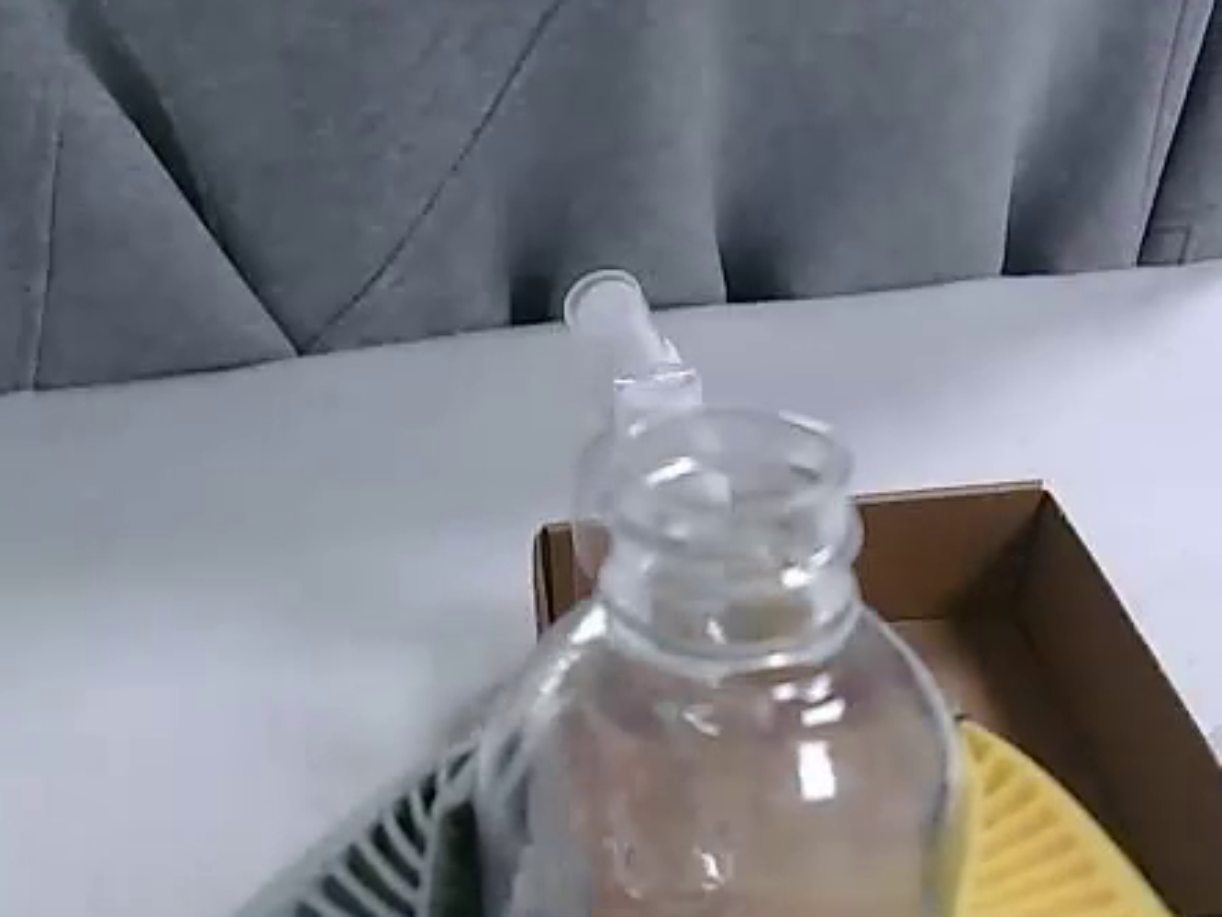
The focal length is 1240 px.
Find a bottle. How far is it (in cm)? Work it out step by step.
Location: (716, 788)
Edges: (477, 791), (956, 791)
Apparent size = 956 − 477 = 479 px
Physical size ≈ 4.1 cm
Distance from the camera = focal length × physical size ÷ apparent size = 1240 × 4.1 ÷ 479 = 10.6 cm
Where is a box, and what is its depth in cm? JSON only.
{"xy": [983, 579], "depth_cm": 37.7}
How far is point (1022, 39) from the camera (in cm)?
48.2
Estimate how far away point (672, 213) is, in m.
0.497
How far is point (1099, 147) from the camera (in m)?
0.510
